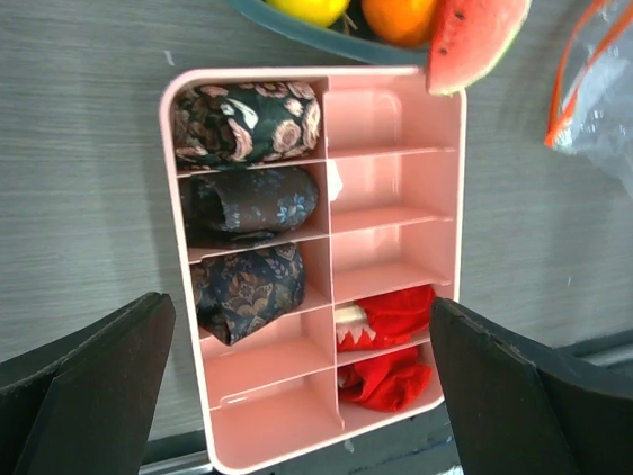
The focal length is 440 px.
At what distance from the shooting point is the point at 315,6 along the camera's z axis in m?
0.320

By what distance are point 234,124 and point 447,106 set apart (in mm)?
185

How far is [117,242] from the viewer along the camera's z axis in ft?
1.158

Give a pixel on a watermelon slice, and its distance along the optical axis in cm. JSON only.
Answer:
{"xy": [478, 26], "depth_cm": 31.5}

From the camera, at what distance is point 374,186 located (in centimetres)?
43.1

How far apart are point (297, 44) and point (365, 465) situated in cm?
45.8

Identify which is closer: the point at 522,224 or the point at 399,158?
the point at 399,158

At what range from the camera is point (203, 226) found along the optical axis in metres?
0.329

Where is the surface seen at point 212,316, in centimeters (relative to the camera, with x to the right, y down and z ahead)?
(-7.7, 5.8, 32.2)

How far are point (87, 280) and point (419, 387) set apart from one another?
0.305 metres

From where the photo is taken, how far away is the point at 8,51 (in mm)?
299

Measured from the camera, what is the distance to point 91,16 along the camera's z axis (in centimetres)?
31.4

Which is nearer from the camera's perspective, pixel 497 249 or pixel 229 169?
pixel 229 169

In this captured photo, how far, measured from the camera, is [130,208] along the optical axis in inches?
13.83

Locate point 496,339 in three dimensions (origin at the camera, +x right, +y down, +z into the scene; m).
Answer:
(0.041, 0.023, 0.099)

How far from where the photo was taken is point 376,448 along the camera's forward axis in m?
0.513

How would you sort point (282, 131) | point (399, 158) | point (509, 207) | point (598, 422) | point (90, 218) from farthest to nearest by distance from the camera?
point (509, 207) → point (399, 158) → point (90, 218) → point (282, 131) → point (598, 422)
